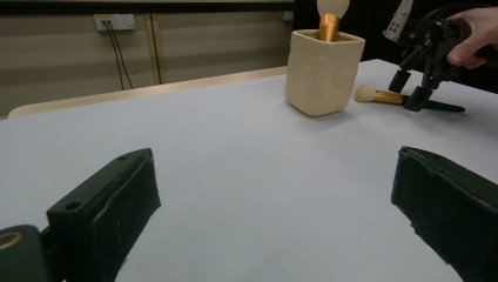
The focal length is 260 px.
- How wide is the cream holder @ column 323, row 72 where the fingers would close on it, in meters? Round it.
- It measures about 0.10 meters.
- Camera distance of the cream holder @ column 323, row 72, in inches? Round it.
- Maybe 13 inches.
